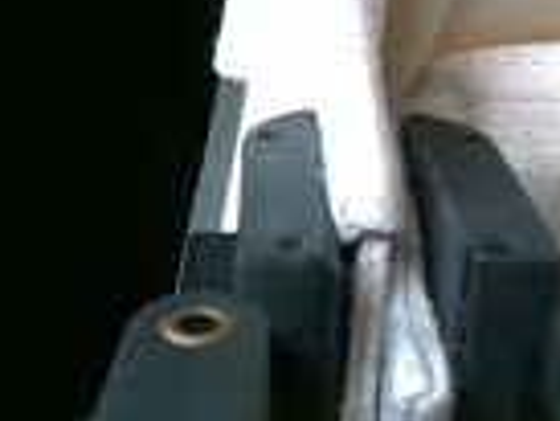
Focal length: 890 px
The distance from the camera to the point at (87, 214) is 1.345 metres.
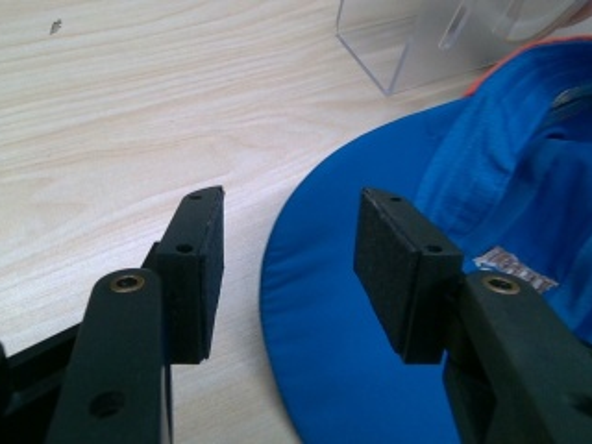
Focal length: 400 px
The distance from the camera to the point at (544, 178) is 0.195 metres.
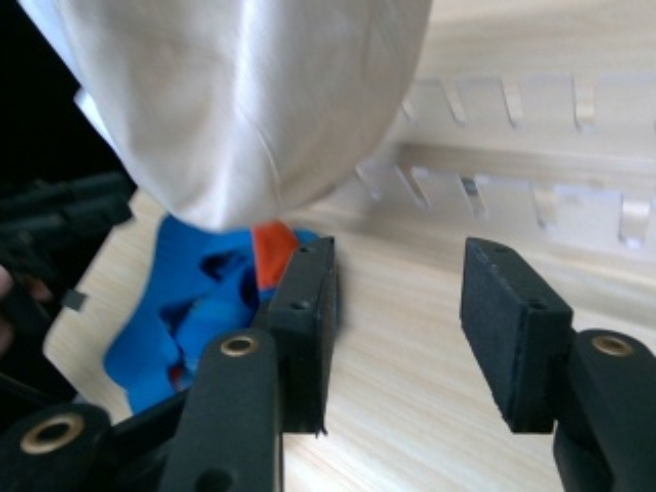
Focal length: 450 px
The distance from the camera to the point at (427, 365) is 0.261 metres.
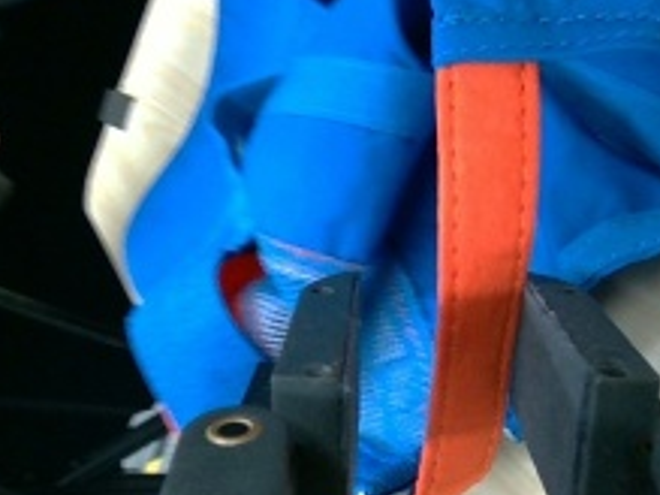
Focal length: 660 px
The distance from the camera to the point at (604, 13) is 0.091 metres.
